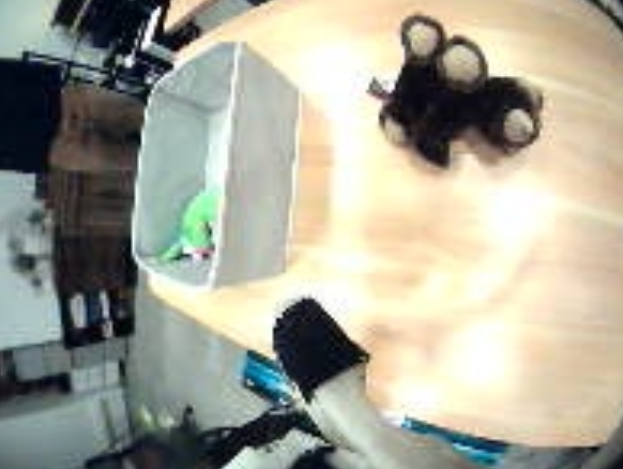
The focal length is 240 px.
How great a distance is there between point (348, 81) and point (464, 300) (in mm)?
351

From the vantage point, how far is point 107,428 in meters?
1.97

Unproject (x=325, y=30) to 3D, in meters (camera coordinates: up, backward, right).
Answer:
(0.366, -0.367, 0.049)

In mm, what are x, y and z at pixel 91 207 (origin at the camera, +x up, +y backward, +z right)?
(268, -1574, -1919)

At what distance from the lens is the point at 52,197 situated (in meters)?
1.24

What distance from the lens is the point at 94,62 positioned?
1571 mm

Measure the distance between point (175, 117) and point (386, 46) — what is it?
0.40 metres

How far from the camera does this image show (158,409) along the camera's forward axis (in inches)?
77.72

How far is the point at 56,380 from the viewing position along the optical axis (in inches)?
56.48

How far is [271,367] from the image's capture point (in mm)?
492

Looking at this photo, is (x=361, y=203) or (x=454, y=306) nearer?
(x=454, y=306)

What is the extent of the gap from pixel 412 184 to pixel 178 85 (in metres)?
0.42

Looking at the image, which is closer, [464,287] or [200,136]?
[464,287]

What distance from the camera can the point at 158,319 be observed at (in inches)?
75.02

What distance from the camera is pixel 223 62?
309mm

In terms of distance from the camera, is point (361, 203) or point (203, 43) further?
point (203, 43)

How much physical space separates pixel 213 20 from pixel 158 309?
2.75 m

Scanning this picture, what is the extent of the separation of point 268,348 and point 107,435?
4.08 metres

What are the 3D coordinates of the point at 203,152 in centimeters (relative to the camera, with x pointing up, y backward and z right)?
(18.0, -47.1, -22.3)

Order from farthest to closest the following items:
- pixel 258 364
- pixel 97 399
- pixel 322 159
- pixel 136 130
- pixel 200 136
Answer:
pixel 97 399
pixel 136 130
pixel 258 364
pixel 200 136
pixel 322 159

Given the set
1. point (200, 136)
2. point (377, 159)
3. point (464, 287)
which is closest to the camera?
point (464, 287)

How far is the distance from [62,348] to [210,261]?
110.25 inches

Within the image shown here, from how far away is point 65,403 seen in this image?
149.0cm
